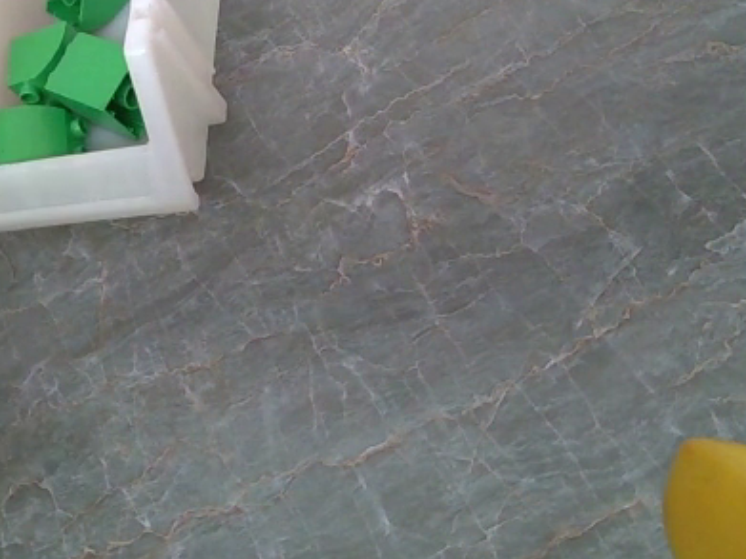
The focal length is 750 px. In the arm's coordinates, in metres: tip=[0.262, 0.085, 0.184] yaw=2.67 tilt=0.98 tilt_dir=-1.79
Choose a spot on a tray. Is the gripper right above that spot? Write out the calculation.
Tray: at (178, 27)
Where the gripper would land: (484, 537)
Error right in the image ≈ -0.087 m
Error up in the image ≈ 0.181 m
Image right, in the arm's axes = (cos(yaw), sin(yaw)) = (cos(2.67), sin(2.67)) = (-0.891, 0.454)
Image up, in the arm's axes = (-sin(yaw), cos(yaw)) = (-0.454, -0.891)
Move = error right * image right + error up * image up = -0.087 * (-0.891, 0.454) + 0.181 * (-0.454, -0.891) = (-0.005, -0.201) m
Target = tip + move = (0.262, 0.085) + (-0.005, -0.201) = (0.257, -0.116) m
Length of the move = sqrt((-0.005)^2 + (-0.201)^2) = 0.201 m
Lined up (within 0.02 m)? 0.201 >= 0.02, so no
